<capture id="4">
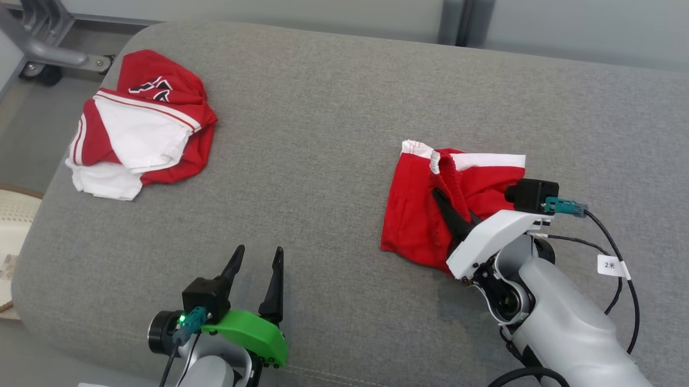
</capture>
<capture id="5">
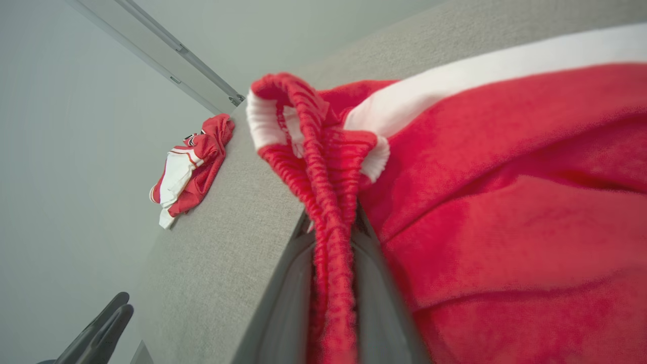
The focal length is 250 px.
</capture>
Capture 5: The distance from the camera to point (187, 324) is 256 millimetres.
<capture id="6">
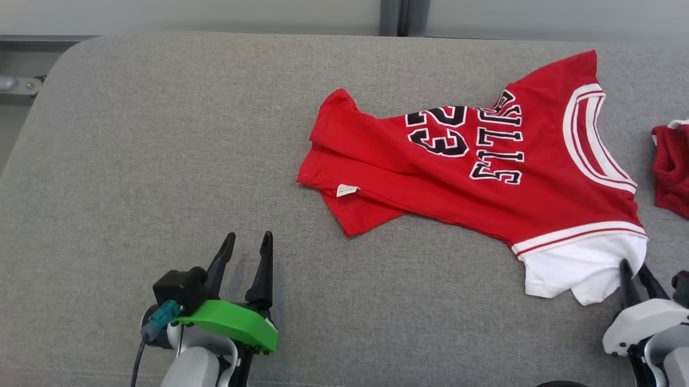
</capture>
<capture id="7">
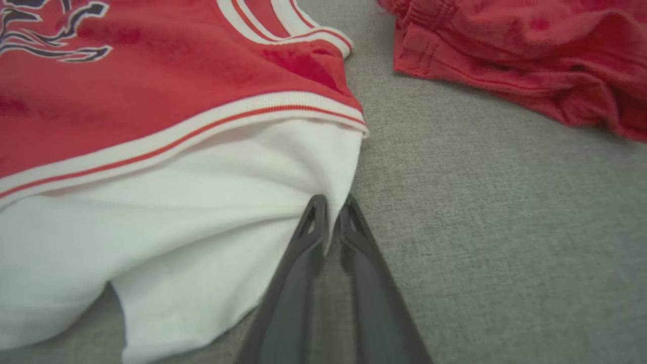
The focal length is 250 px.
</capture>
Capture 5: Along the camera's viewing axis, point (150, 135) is 899 millimetres out.
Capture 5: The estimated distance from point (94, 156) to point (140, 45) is 438 millimetres.
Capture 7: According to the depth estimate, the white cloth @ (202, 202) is 97 millimetres from the camera.
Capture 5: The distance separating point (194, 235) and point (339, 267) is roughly 320 millimetres.
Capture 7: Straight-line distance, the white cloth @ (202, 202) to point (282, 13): 141 millimetres.
